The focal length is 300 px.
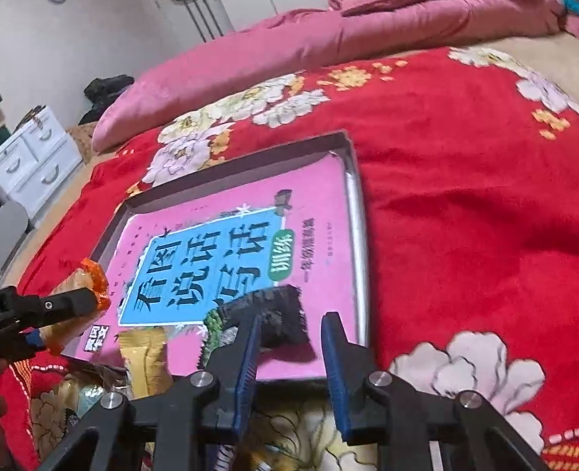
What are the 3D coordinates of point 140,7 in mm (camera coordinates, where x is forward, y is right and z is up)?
(2266, -1621, 2490)

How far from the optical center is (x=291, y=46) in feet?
1.816

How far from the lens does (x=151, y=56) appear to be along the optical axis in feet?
8.151

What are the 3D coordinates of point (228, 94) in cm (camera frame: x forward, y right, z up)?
(58.7, -13.1, 30.1)

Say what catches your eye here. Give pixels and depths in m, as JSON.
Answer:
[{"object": "snack pack", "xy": [89, 282], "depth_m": 0.185}, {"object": "yellow foil packet", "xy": [144, 364], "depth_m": 0.140}, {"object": "book", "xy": [217, 263], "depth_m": 0.256}, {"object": "dark packet", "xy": [268, 318], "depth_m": 0.170}, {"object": "soft red floral blanket", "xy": [516, 220], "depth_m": 0.171}]

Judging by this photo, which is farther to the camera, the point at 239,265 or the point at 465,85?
the point at 465,85

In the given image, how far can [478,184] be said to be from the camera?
19.5 cm

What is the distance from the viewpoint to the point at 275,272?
0.228 m

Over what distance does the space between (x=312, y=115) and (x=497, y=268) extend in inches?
10.80

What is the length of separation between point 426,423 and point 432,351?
0.094 metres

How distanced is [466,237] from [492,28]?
27.01 inches

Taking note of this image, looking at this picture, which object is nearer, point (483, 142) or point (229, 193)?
point (483, 142)

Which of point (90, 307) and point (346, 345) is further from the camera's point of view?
point (90, 307)

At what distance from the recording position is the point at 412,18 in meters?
0.477

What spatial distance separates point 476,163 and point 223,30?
337.7cm

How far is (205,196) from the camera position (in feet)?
1.121

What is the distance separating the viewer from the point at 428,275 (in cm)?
17.8

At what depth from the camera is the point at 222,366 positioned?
3.39 inches
